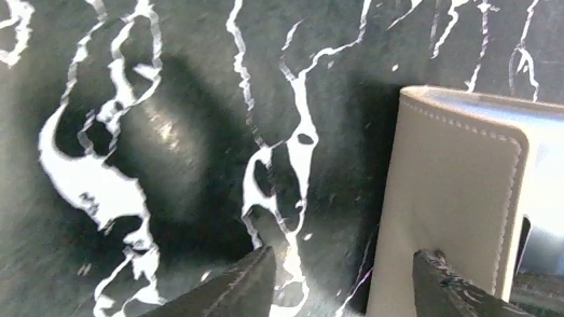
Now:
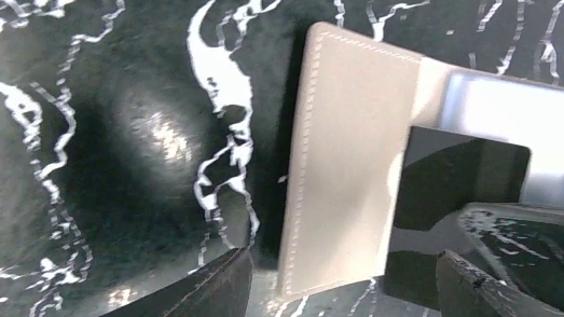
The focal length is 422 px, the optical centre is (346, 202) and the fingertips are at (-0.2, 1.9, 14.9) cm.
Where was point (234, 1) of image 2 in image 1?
[94, 99]
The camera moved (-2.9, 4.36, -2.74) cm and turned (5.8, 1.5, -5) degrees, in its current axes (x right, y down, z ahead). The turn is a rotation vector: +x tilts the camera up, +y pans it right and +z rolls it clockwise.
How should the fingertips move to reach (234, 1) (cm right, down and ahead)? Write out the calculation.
In image 1: (94, 99)
Lens distortion: small
Without the rotation = (94, 99) rotated by (-5.8, -1.5, 5) degrees = (93, 120)
Parallax in x = 93 - 234 = -141 px
Pixels from centre = 93 - 346 = -253 px
Depth = (focal length * move right - pixels from centre * move ahead) / parallax = (422 * (-2.9) - (-253) * (-2.74)) / (-141) = (-1223.8 - 693.22) / (-141) = -1917.02 / (-141) = 13.6 cm
Right of the camera = (x - centre x) * depth / focal length = (234 - 346) * 13.6 / 422 = -3.6 cm
Down from the camera = (y - centre y) * depth / focal length = (1 - 202) * 13.6 / 422 = -6.5 cm
From the fingertips = (right, down, depth) - fingertips = (-3.6, -6.5, 13.6) - (-0.2, 1.9, 14.9) = (-3.4, -8.4, -1.3) cm
Between the fingers? no
